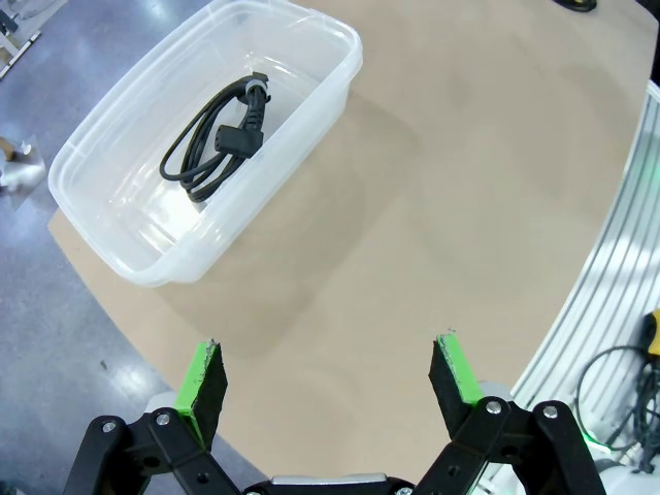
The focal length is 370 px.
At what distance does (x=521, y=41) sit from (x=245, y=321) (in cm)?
57.5

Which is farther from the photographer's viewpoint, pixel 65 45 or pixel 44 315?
pixel 65 45

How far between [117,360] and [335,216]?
1264 millimetres

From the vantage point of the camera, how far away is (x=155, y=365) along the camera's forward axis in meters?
0.377

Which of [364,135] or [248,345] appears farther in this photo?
[364,135]

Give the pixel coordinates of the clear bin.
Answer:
(104, 237)

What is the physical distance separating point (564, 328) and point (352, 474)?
399mm

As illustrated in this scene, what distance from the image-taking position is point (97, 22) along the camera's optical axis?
5.849 ft

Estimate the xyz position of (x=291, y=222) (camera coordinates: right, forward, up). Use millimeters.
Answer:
(-42, 411, 35)

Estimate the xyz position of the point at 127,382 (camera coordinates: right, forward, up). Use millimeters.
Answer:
(-770, 1226, -490)

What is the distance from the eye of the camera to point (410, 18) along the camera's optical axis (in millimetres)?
488

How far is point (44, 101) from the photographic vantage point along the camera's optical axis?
1646mm

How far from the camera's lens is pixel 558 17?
49.3 cm

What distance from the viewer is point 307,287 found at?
15.42 inches

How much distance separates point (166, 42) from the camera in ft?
1.159

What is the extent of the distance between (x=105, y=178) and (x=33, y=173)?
5.756 feet

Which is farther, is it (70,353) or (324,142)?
(70,353)

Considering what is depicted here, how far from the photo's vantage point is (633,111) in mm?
437
